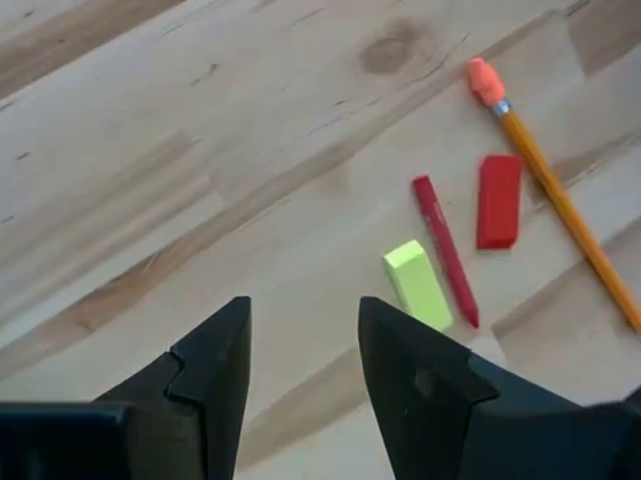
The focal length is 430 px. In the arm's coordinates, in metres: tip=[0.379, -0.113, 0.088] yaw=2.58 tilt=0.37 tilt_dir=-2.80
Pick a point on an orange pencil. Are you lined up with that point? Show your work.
Orange pencil: at (565, 200)
Where the gripper would land: (245, 271)
Offset right in the picture ≈ 0.177 m
Offset up in the picture ≈ 0.034 m
Picture right, in the arm's axes = (cos(yaw), sin(yaw)) = (cos(2.58), sin(2.58)) = (-0.846, 0.533)
Picture up, in the arm's axes = (-sin(yaw), cos(yaw)) = (-0.533, -0.846)
Move = offset right × picture right + offset up × picture up = 0.177 × (-0.846, 0.533) + 0.034 × (-0.533, -0.846) = (-0.168, 0.066) m
Goal = tip + move = (0.379, -0.113) + (-0.168, 0.066) = (0.211, -0.047) m
Length of the move = √((-0.168)² + 0.066²) = 0.180 m
Lined up (within 0.02 m)? 0.180 ≥ 0.02, so no
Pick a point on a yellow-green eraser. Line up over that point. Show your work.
Yellow-green eraser: at (418, 283)
Where the gripper would land: (245, 271)
Offset right in the picture ≈ 0.089 m
Offset up in the picture ≈ -0.008 m
Picture right, in the arm's axes = (cos(yaw), sin(yaw)) = (cos(2.58), sin(2.58)) = (-0.846, 0.533)
Picture up, in the arm's axes = (-sin(yaw), cos(yaw)) = (-0.533, -0.846)
Move = offset right × picture right + offset up × picture up = 0.089 × (-0.846, 0.533) + (-0.008) × (-0.533, -0.846) = (-0.071, 0.054) m
Goal = tip + move = (0.379, -0.113) + (-0.071, 0.054) = (0.308, -0.059) m
Length of the move = √((-0.071)² + 0.054²) = 0.089 m
Already lined up (within 0.02 m)? 0.089 ≥ 0.02, so no
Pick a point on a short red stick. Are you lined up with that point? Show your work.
Short red stick: at (446, 251)
Where the gripper would land: (245, 271)
Offset right in the picture ≈ 0.105 m
Offset up in the picture ≈ 0.008 m
Picture right, in the arm's axes = (cos(yaw), sin(yaw)) = (cos(2.58), sin(2.58)) = (-0.846, 0.533)
Picture up, in the arm's axes = (-sin(yaw), cos(yaw)) = (-0.533, -0.846)
Move = offset right × picture right + offset up × picture up = 0.105 × (-0.846, 0.533) + 0.008 × (-0.533, -0.846) = (-0.093, 0.049) m
Goal = tip + move = (0.379, -0.113) + (-0.093, 0.049) = (0.286, -0.064) m
Length of the move = √((-0.093)² + 0.049²) = 0.105 m
Lined up (within 0.02 m)? 0.105 ≥ 0.02, so no
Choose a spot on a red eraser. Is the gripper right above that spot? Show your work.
Red eraser: at (498, 200)
Where the gripper would land: (245, 271)
Offset right in the picture ≈ 0.134 m
Offset up in the picture ≈ 0.035 m
Picture right, in the arm's axes = (cos(yaw), sin(yaw)) = (cos(2.58), sin(2.58)) = (-0.846, 0.533)
Picture up, in the arm's axes = (-sin(yaw), cos(yaw)) = (-0.533, -0.846)
Move = offset right × picture right + offset up × picture up = 0.134 × (-0.846, 0.533) + 0.035 × (-0.533, -0.846) = (-0.132, 0.042) m
Goal = tip + move = (0.379, -0.113) + (-0.132, 0.042) = (0.247, -0.071) m
Length of the move = √((-0.132)² + 0.042²) = 0.139 m
Lined up (within 0.02 m)? 0.139 ≥ 0.02, so no
